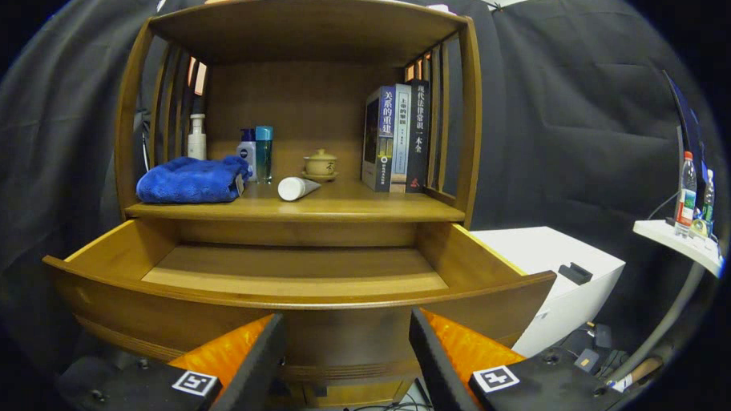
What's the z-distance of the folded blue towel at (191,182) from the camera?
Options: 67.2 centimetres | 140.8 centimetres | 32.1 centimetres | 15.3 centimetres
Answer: 32.1 centimetres
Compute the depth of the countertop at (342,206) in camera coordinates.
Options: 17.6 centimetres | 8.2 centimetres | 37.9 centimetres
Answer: 37.9 centimetres
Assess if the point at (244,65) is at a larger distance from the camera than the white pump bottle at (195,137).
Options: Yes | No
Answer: Yes
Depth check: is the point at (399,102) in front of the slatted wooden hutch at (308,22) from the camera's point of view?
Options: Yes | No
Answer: No
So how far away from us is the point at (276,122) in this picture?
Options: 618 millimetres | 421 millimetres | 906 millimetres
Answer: 618 millimetres
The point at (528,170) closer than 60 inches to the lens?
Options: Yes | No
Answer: Yes
